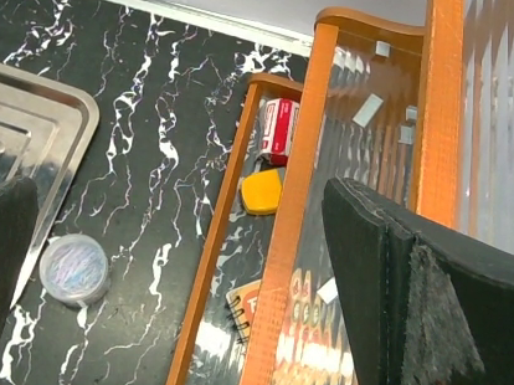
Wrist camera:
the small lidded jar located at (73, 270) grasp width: 6 centimetres.
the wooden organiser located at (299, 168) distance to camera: 38 centimetres.
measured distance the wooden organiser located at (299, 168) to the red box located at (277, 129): 15 centimetres.
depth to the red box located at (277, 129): 53 centimetres.
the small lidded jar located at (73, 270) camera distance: 43 centimetres.
